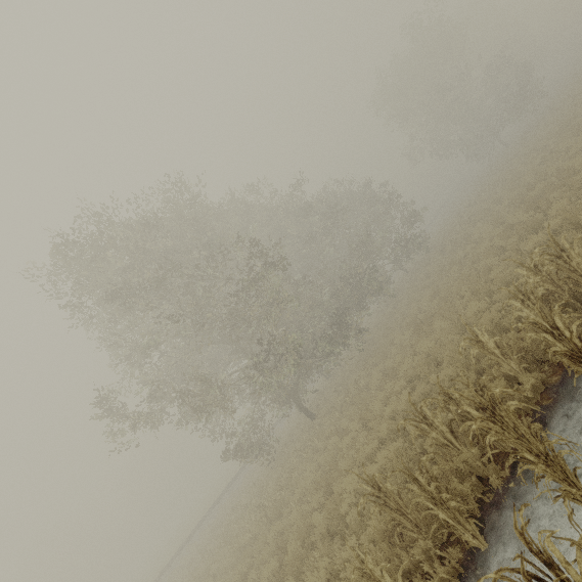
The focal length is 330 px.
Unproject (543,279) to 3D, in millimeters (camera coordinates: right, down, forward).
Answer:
(4948, -214, 6204)

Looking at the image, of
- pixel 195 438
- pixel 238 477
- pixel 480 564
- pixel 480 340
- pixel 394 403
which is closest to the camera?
pixel 480 564

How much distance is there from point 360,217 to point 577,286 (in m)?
24.5

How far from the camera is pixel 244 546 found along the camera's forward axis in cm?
1411

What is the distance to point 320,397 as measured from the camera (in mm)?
24314

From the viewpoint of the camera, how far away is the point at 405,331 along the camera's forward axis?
658 inches

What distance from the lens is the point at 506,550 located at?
175 inches

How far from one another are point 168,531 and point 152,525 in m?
12.1

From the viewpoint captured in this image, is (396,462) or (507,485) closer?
(507,485)

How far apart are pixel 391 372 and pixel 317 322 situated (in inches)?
368

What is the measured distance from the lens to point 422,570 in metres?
5.23

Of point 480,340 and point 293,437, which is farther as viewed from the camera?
point 293,437

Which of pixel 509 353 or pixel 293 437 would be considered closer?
pixel 509 353

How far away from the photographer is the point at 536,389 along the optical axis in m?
5.96

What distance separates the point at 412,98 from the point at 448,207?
1712cm

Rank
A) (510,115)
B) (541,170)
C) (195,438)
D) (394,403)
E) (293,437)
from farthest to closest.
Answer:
(195,438), (510,115), (293,437), (541,170), (394,403)

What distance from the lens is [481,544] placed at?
185 inches

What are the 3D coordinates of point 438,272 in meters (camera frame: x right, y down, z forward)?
(9.14, -1.12, 19.90)

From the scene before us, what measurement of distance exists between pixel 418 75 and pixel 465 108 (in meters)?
6.98

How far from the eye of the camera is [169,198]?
66.9ft
